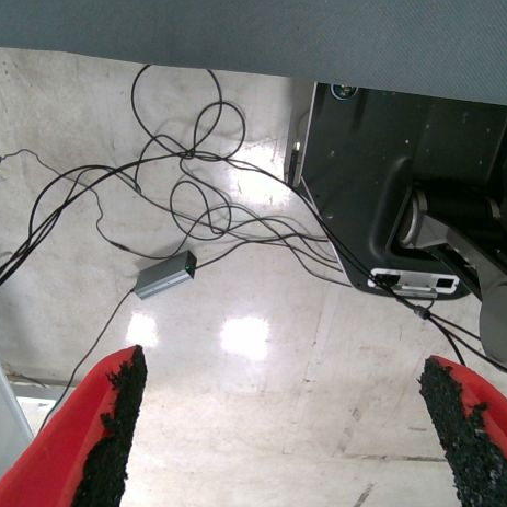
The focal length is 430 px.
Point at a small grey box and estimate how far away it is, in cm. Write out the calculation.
Position in the image: (175, 269)
Endpoints: (135, 287), (196, 261)
Span in pixels = √((196 − 135)² + (287 − 261)²) = 66 px
Real span ≈ 21.5 cm
Distance from the camera = focal length × real span / span in pixels = 430 × 21.5 / 66 = 140.1 cm
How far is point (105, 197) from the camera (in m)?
1.272
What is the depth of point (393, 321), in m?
1.586
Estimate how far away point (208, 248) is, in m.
1.385
